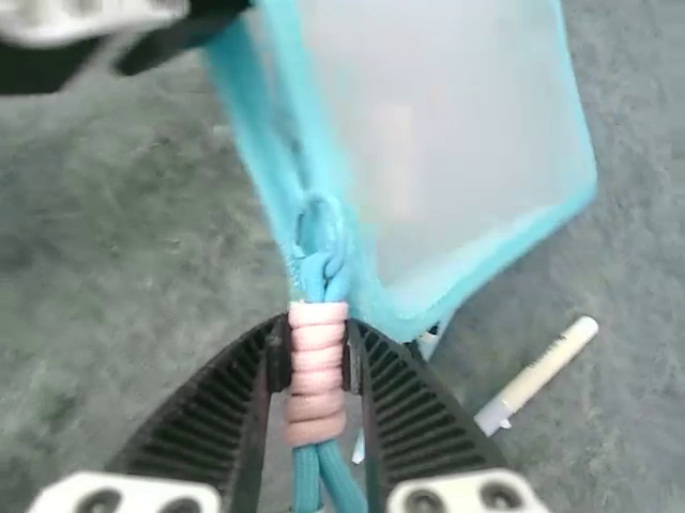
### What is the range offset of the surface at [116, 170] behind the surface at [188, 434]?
~137 mm

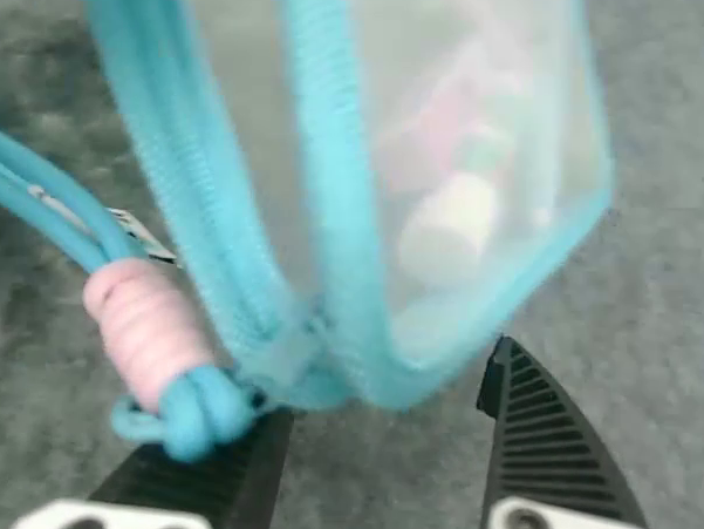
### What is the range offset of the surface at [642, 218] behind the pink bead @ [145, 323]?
~164 mm

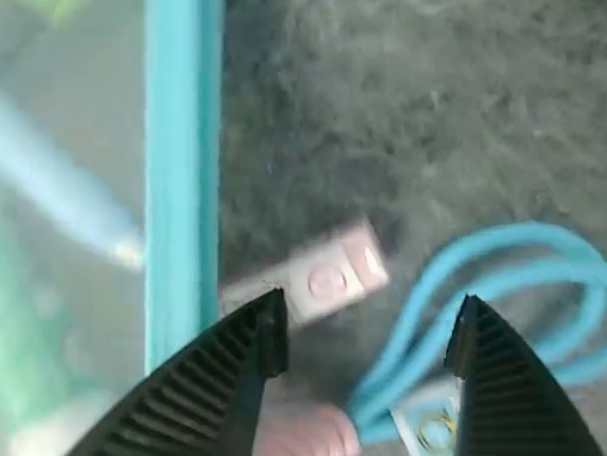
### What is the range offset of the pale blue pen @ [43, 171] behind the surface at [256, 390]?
~47 mm

